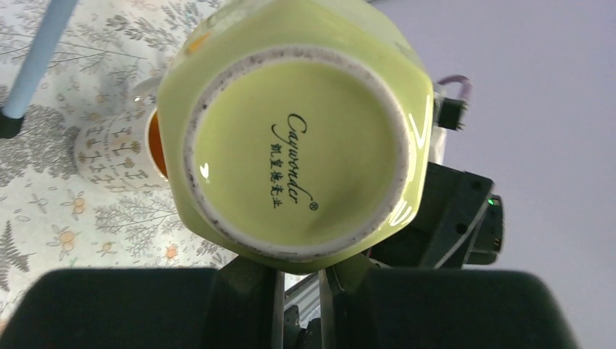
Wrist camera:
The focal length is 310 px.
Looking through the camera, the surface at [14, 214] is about 279mm away.
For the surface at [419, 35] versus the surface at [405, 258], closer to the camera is the surface at [405, 258].
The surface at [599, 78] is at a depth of 624mm.
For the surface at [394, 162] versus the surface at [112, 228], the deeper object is the surface at [112, 228].
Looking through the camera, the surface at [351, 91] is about 74mm away.
